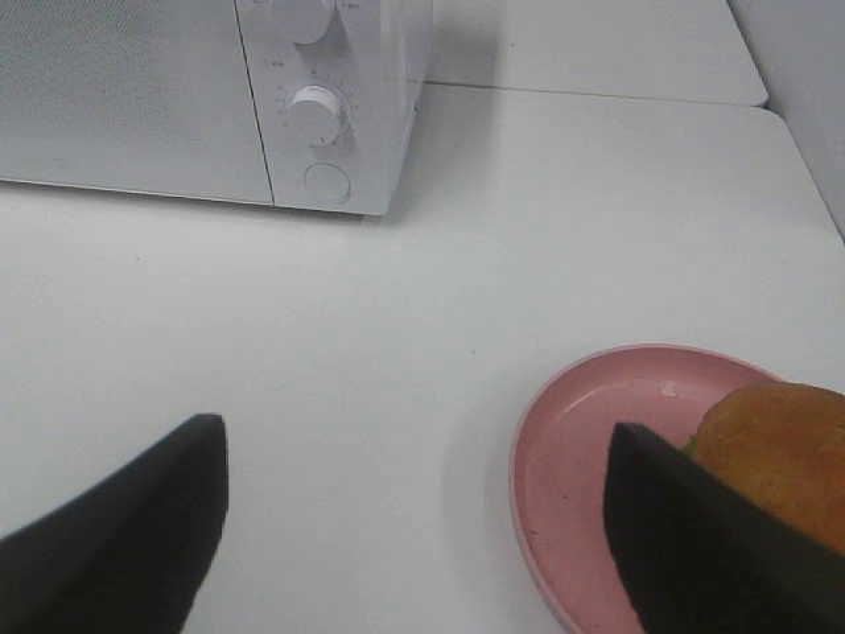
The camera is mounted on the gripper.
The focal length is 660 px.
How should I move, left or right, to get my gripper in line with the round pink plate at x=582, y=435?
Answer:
Right
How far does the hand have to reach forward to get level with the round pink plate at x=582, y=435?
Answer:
243 mm
